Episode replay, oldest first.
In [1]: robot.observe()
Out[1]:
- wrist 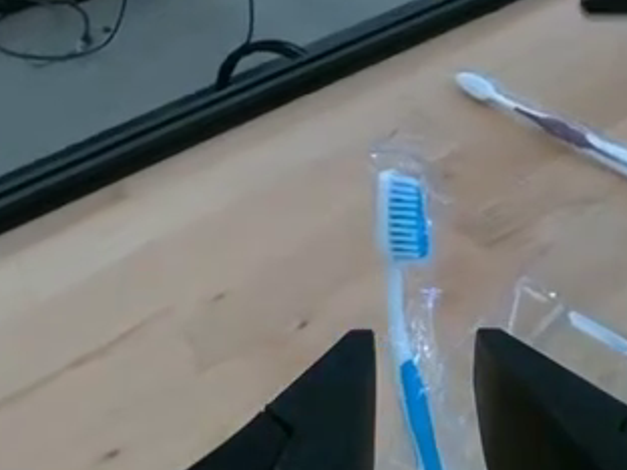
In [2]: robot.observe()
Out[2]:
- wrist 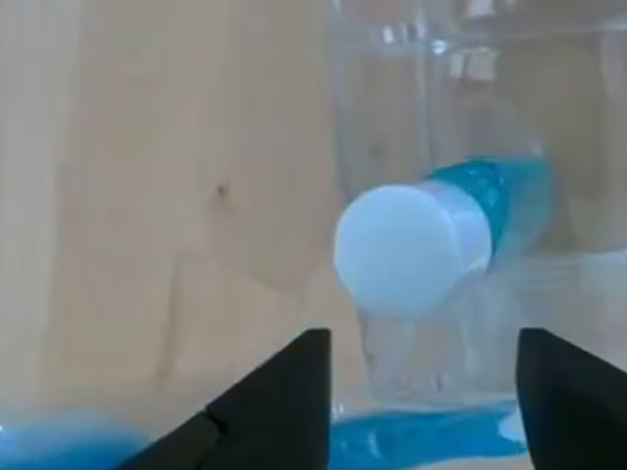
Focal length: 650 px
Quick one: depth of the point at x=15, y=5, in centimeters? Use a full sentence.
Along the camera's viewing axis, the point at x=15, y=5 is 21.2 cm out.

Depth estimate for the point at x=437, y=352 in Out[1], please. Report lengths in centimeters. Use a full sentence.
The point at x=437, y=352 in Out[1] lies at roughly 32.9 cm from the camera.

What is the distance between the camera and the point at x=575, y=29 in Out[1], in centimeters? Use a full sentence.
The camera sees the point at x=575, y=29 in Out[1] at a depth of 50.5 cm.

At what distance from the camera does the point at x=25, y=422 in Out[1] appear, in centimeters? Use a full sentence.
From where the picture was taken, the point at x=25, y=422 in Out[1] is about 32.7 cm away.

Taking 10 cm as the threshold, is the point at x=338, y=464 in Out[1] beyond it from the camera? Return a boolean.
false

